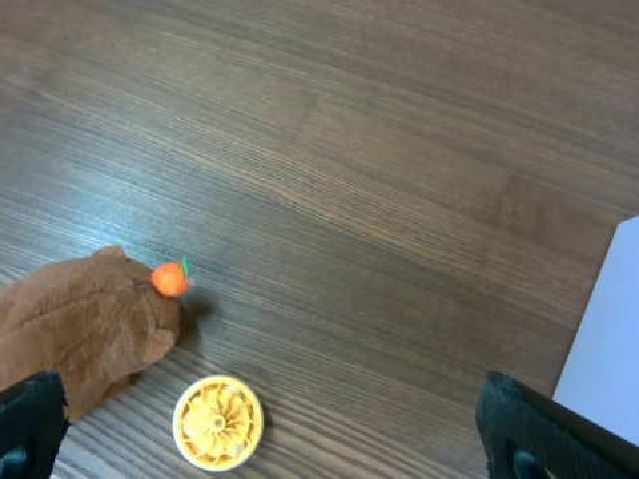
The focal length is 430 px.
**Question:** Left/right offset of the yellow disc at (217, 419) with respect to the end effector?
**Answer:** 0.031 metres to the left.

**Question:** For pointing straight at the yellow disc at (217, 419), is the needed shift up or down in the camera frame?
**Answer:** Down.

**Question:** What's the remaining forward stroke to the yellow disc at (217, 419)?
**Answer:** 0.103 metres.

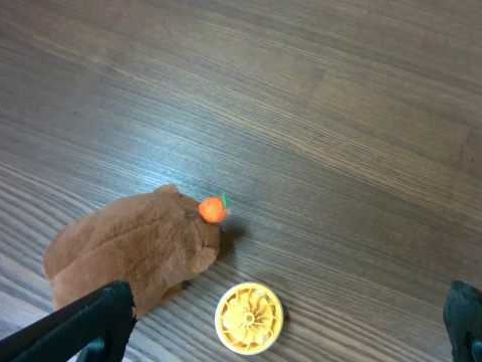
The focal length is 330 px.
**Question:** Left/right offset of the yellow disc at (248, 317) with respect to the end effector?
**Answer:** 0.031 metres to the left.

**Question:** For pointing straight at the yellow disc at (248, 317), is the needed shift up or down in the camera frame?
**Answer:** Down.

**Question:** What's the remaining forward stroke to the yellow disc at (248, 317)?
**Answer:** 0.103 metres.

